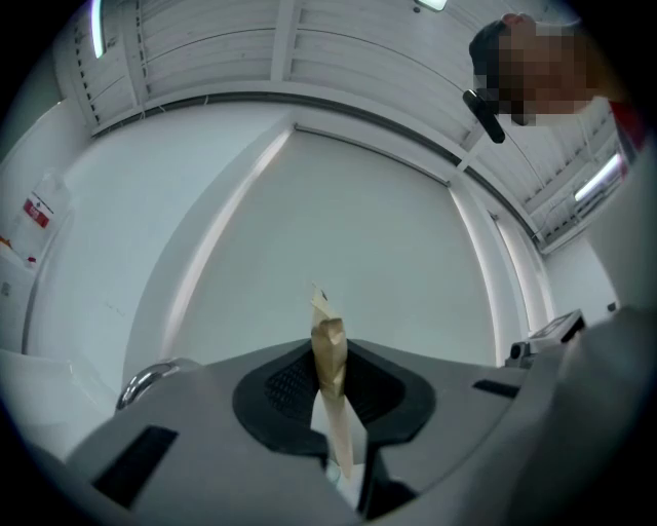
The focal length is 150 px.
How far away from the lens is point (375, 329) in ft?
1.637

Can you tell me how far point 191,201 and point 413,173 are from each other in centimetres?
155.4

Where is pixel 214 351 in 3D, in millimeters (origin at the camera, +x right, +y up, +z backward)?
(-335, -259, -351)

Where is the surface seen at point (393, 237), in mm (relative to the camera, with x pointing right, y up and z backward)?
(314, 122, -720)

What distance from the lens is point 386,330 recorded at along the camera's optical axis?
1.661 ft

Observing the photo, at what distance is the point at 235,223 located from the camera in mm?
550

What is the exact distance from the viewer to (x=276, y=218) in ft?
1.989

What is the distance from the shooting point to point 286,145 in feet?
2.950

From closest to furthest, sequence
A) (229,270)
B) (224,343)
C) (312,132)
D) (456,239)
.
(224,343), (229,270), (456,239), (312,132)

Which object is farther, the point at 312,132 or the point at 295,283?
the point at 312,132

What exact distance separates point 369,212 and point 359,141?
868 mm

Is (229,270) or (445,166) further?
(445,166)

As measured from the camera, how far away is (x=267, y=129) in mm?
644

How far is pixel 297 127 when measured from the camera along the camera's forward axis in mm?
1034

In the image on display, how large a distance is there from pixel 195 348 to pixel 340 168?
3.650 ft

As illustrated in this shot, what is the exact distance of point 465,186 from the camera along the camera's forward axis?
109.8 centimetres

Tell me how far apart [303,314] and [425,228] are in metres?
0.840

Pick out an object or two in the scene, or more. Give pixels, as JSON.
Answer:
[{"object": "tube", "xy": [330, 354]}]
